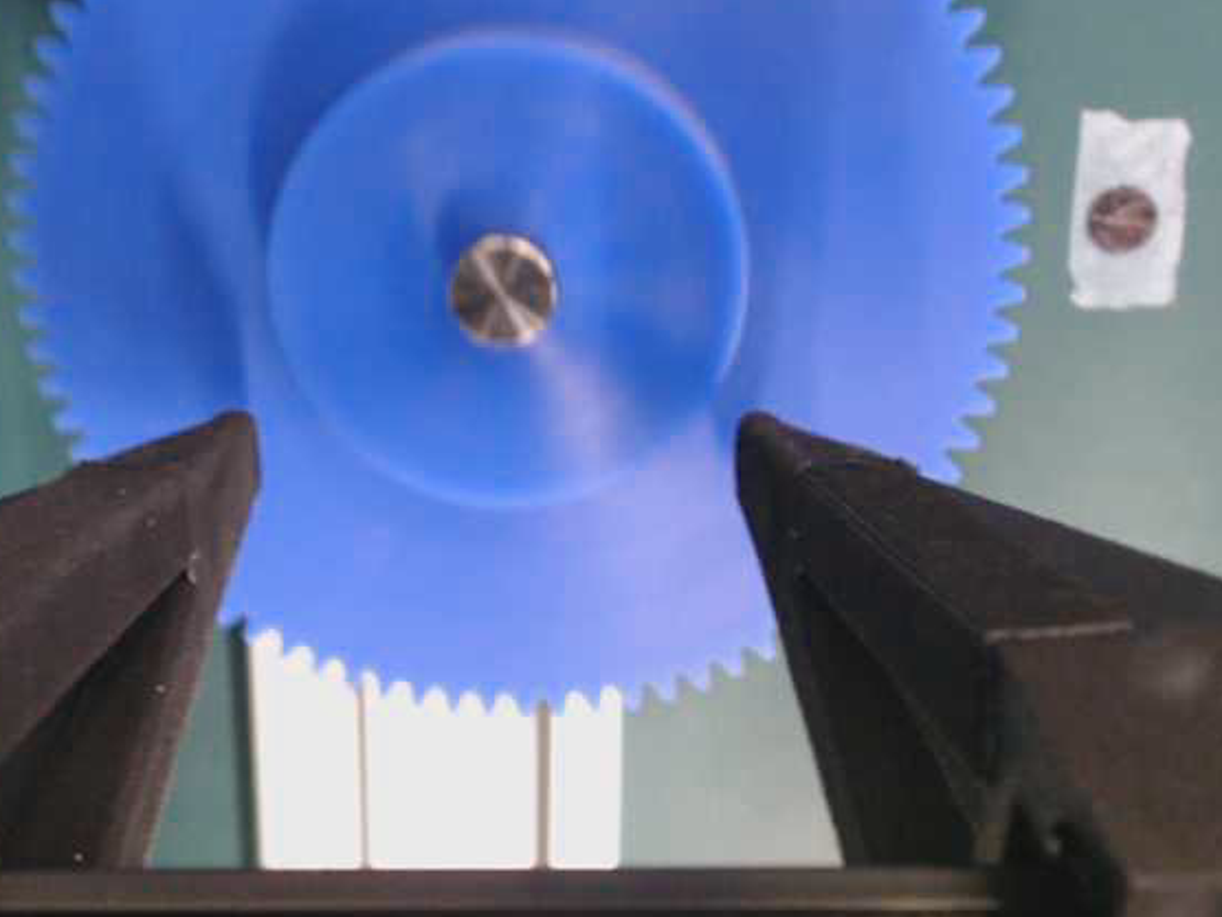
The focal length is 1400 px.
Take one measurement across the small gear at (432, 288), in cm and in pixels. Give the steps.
Physical size: about 12.6 cm
Endpoints: (23, 288), (1016, 288)
Size in the image = 1016 - 23 = 993 px
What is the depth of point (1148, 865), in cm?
7.9
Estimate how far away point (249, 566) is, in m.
0.18
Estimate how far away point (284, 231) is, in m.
0.17
